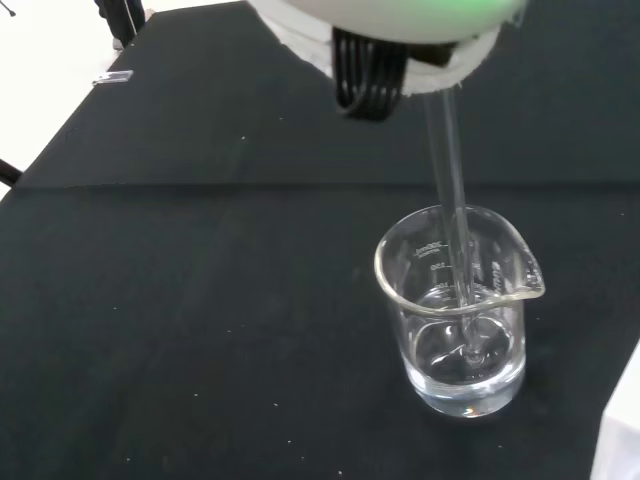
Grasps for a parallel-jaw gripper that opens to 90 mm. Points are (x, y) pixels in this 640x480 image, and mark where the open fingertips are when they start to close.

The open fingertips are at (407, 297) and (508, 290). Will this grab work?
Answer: No

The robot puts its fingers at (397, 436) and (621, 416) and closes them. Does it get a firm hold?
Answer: No

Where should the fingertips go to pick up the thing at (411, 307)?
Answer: [[365, 303], [555, 284]]

